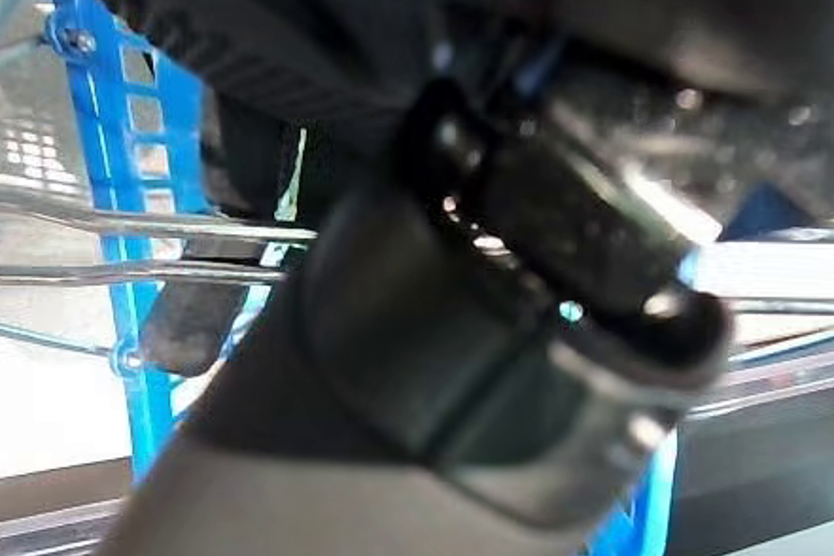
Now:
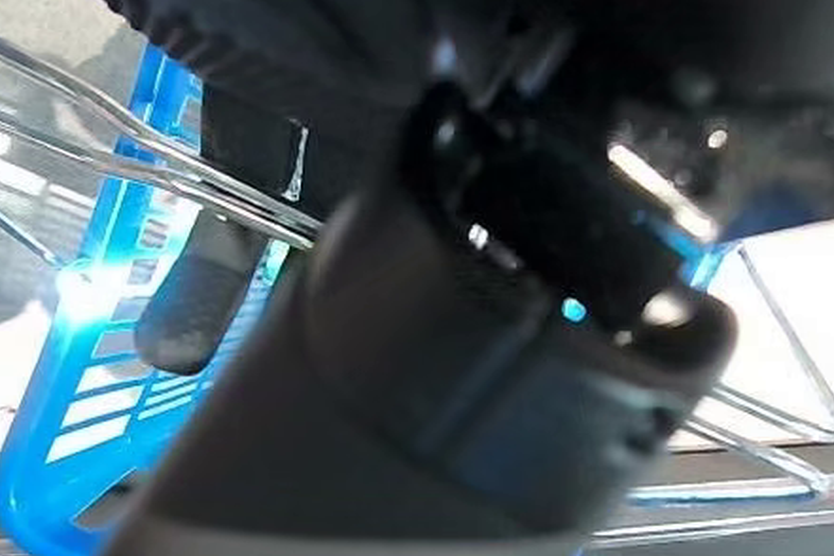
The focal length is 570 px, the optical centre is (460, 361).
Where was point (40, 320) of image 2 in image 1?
hidden
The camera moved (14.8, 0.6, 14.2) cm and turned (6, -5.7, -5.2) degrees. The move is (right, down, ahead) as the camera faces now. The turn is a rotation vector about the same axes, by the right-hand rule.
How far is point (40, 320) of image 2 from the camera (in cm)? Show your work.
Match in image 1: hidden, so can't triangulate
Depth by eye: about 45.7 cm
